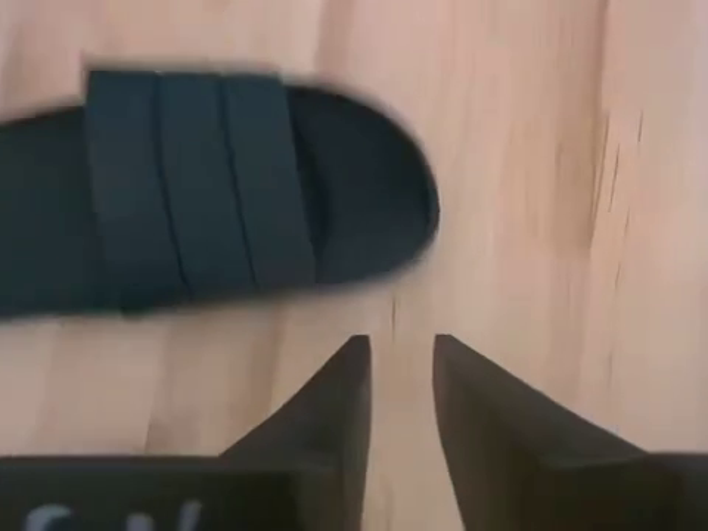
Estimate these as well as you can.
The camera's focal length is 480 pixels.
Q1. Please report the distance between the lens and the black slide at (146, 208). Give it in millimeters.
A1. About 171 millimetres.

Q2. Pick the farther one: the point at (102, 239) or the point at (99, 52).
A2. The point at (99, 52) is the farther one.

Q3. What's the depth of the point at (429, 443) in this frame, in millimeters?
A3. That's 206 millimetres.

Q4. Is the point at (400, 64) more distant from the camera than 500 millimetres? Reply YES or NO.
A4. NO

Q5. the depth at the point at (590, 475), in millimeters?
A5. The point at (590, 475) sits about 50 millimetres away.

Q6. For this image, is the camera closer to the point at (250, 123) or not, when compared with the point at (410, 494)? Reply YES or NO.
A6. YES

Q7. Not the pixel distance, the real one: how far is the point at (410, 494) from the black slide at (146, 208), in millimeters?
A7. My estimate is 158 millimetres.

